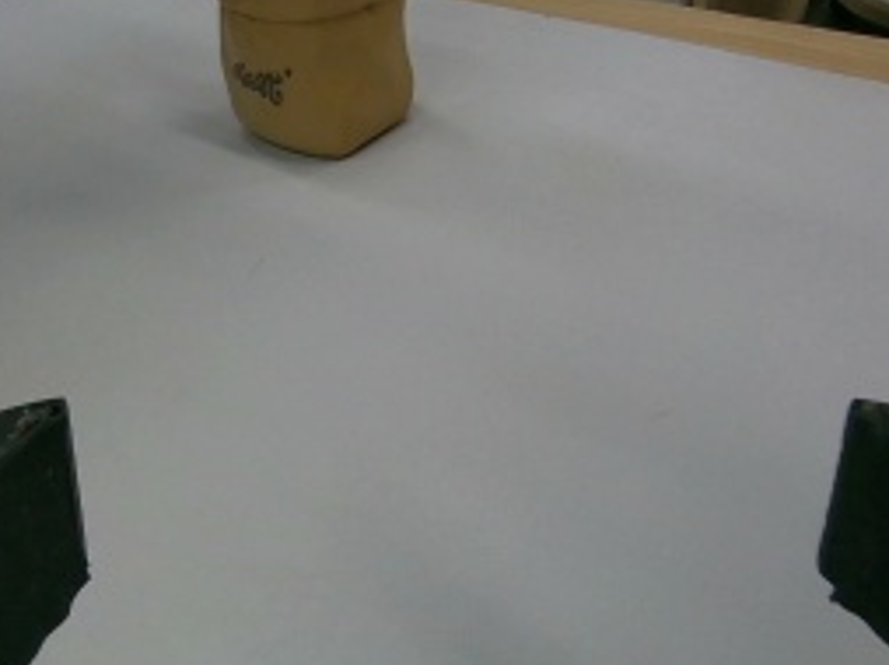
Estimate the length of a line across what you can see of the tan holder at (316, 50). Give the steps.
Actual size ≈ 7.7 cm
Edge pixels: (222, 57), (407, 57)
Apparent size = 407 − 222 = 185 px
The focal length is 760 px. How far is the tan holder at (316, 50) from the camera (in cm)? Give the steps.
Distance = focal length × actual size / apparent size = 760 × 7.7 / 185 = 31.6 cm
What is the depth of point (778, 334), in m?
0.219
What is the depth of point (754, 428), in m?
0.197
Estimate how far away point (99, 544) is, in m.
0.194
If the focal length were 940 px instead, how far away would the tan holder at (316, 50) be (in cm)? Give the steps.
Distance = focal length × actual size / apparent size = 940 × 7.7 / 185 = 39.1 cm
